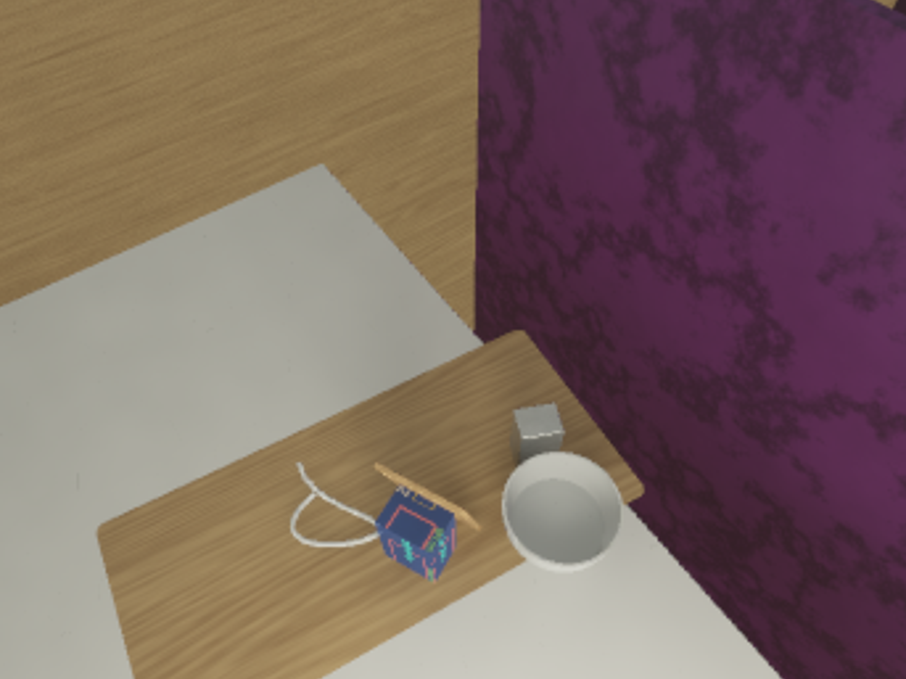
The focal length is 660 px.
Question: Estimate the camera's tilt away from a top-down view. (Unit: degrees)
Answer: 36 deg

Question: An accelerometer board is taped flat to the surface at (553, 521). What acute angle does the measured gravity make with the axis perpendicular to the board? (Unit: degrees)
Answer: 0 deg

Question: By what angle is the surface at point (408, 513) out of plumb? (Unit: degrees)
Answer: 90 deg

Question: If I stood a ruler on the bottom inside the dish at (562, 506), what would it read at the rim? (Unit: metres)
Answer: 0.04 m

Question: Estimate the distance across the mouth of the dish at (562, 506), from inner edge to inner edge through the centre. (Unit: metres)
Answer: 0.12 m

